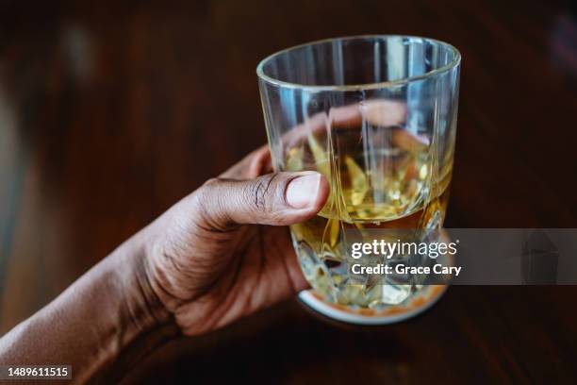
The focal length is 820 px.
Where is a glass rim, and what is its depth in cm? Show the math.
Position in the image: (364, 85)
Edges: (256, 72), (460, 58)
Size in pixels = √((460 − 256)² + (72 − 58)²) = 204 px
Actual size ≈ 7.7 cm
Distance from the camera = focal length × actual size / size in pixels = 820 × 7.7 / 204 = 31.0 cm
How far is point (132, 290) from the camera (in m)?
0.360
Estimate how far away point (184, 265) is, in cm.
35.6
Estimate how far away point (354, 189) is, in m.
0.357
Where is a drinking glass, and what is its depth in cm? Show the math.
Position in the image: (364, 145)
Edges: (356, 308), (368, 36)
Size in pixels = √((368 − 356)² + (308 − 36)²) = 272 px
Actual size ≈ 11.3 cm
Distance from the camera = focal length × actual size / size in pixels = 820 × 11.3 / 272 = 34.1 cm
